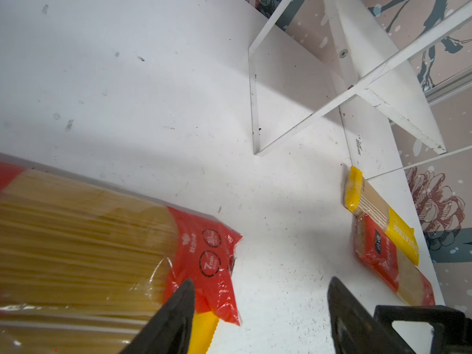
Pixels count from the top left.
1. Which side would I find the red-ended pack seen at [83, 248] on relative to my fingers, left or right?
Left
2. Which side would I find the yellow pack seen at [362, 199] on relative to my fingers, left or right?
Right
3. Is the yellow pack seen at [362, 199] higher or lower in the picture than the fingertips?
Higher
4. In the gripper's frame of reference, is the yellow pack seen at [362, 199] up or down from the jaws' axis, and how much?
13.6 centimeters down
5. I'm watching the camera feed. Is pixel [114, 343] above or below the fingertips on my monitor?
Below
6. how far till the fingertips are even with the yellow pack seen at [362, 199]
27.0 centimeters
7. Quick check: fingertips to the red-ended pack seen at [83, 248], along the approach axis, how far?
3.8 centimeters
